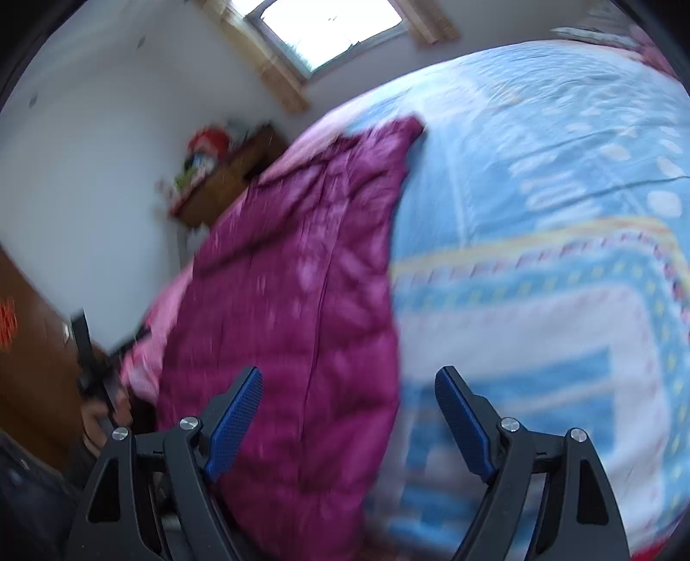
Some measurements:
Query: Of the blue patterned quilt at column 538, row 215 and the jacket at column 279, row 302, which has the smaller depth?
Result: The blue patterned quilt
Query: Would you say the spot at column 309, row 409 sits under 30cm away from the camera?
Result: Yes
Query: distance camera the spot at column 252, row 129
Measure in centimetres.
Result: 193.3cm
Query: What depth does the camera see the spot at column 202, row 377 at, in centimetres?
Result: 26.3cm
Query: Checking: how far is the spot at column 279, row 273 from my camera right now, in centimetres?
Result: 28.2cm
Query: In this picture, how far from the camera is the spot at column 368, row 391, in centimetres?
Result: 14.0cm
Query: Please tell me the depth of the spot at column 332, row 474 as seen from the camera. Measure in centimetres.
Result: 11.7cm
